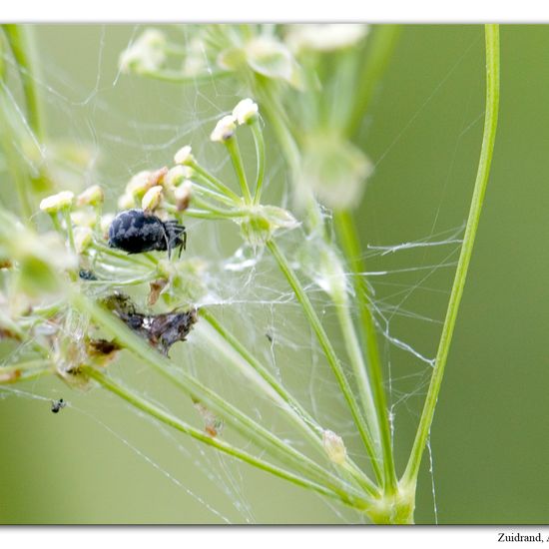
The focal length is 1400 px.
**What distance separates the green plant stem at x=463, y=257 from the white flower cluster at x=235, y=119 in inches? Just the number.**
0.5

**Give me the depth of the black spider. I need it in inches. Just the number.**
2.8

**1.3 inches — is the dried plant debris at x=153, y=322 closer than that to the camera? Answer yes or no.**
no

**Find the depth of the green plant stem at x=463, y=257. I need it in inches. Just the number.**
2.8

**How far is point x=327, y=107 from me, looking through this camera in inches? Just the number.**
2.7

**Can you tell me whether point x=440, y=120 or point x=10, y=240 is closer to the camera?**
point x=10, y=240

